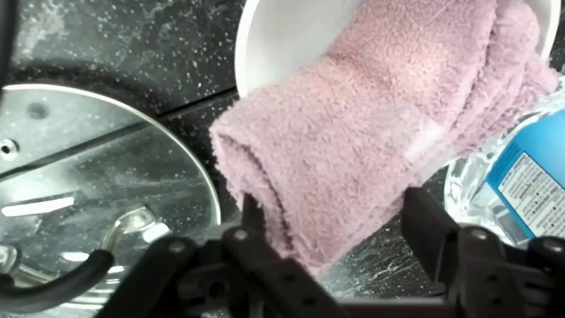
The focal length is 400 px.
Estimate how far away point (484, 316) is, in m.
0.081
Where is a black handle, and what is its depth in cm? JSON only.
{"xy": [51, 291], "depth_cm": 18.5}
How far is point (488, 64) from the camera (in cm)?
15.7
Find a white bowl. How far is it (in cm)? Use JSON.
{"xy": [289, 28], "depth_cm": 17.2}
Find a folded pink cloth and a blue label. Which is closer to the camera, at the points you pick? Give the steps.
Folded pink cloth: pixel (343, 126), depth ≈ 16.1 cm
Blue label: pixel (535, 175), depth ≈ 18.5 cm
Compare the depths: 16.1 < 18.5
Closer to the camera: folded pink cloth
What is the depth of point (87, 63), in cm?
19.8
